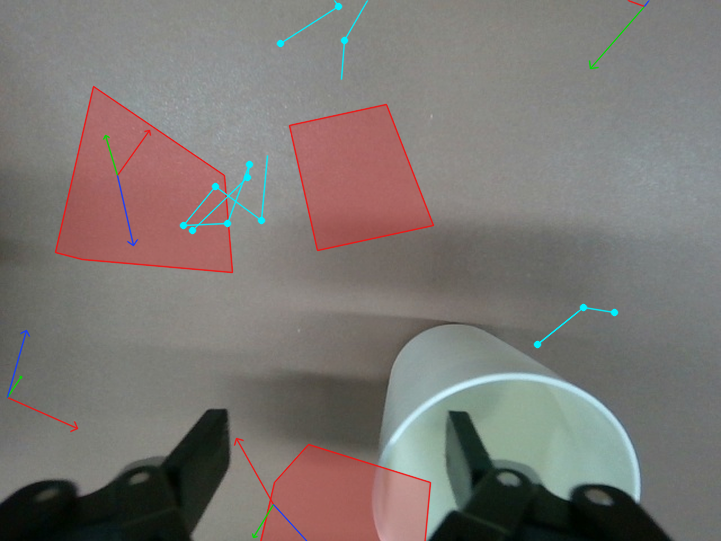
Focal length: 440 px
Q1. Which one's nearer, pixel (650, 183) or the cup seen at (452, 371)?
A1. cup seen at (452, 371)

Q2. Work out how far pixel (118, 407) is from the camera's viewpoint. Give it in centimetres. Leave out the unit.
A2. 20.8

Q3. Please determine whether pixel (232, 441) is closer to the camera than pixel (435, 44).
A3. no

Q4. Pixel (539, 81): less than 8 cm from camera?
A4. no

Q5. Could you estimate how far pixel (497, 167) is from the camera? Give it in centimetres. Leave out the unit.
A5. 18.8

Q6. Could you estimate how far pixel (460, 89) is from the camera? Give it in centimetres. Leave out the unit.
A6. 18.2

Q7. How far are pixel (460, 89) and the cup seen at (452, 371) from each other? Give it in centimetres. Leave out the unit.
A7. 11.8

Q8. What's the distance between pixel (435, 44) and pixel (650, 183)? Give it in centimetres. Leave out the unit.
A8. 11.1

